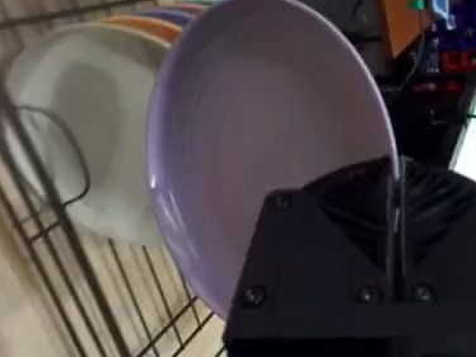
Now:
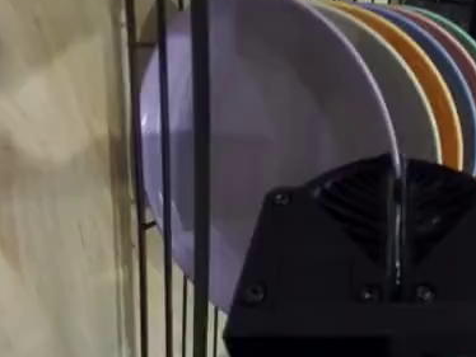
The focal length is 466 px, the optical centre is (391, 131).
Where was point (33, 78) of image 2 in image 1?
out of view
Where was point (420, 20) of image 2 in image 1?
[196, 10]
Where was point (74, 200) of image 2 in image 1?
out of view
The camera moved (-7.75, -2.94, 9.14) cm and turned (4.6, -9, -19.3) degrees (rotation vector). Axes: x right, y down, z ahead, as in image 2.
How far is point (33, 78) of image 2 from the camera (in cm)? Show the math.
Match in image 1: out of view, so can't triangulate
Depth ≈ 22.8 cm
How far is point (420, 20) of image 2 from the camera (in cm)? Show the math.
Match in image 1: (196, 10)
Lens distortion: small
Without the rotation = (196, 10) rotated by (-4.6, 9, 19.3) degrees = (320, 11)
Disparity in x = 320 - 420 = -100 px
Pixels from centre = 320 - 391 = -71 px
Depth = (focal length × move right - pixels from centre × move ahead) / disparity = (466 × (-7.75) - (-71) × 9.14) / (-100) = (-3611.5 - (-648.94)) / (-100) = -2962.56 / (-100) = 29.6 cm
